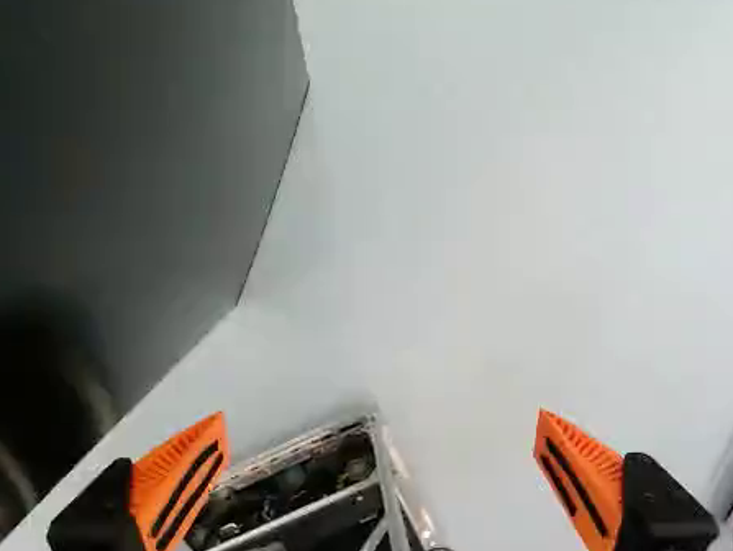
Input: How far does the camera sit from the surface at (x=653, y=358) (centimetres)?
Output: 94.0 cm
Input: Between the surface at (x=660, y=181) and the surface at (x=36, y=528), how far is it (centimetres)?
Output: 167.2 cm
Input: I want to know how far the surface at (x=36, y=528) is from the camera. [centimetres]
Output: 88.6 cm
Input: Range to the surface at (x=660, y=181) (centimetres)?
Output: 87.0 cm
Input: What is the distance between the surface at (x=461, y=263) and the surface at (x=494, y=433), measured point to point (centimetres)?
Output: 45.0 cm
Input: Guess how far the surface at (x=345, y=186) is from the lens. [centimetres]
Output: 82.8 cm
